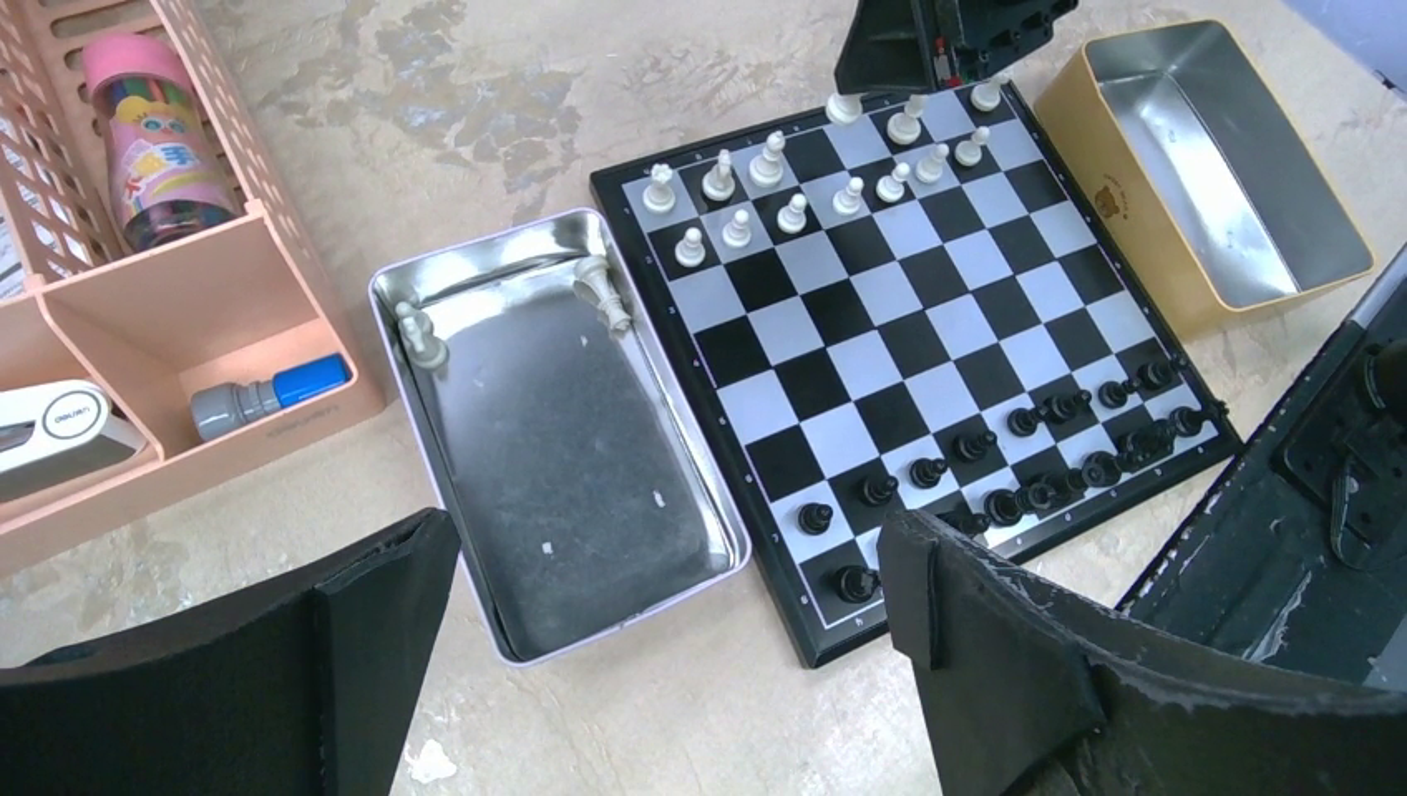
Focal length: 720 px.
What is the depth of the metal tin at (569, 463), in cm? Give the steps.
True size: about 19.6 cm
Edges: (480, 239), (633, 621)
Apparent size = sqrt((633 - 480)^2 + (621 - 239)^2) = 412 px
Depth = focal length * true size / apparent size = 720 * 19.6 / 412 = 34.3 cm
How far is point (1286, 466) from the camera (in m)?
0.402
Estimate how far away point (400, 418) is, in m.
0.354
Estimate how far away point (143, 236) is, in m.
0.318
